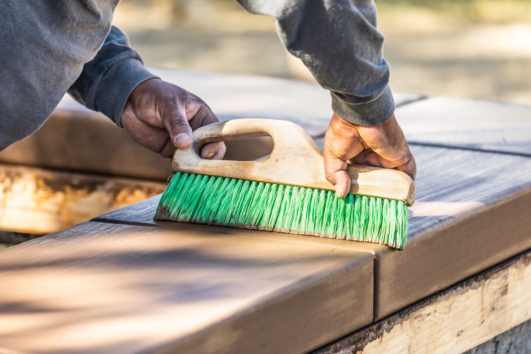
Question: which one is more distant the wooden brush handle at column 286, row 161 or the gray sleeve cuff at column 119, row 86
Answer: the gray sleeve cuff

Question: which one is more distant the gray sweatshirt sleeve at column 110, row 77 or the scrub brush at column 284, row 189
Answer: the gray sweatshirt sleeve

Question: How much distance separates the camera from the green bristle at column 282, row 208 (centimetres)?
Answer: It's 126.8 cm away.

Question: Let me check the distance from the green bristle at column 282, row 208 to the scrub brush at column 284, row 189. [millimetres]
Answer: Roughly 28 mm in a straight line.

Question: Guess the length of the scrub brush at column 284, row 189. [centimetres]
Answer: close to 28.4 cm

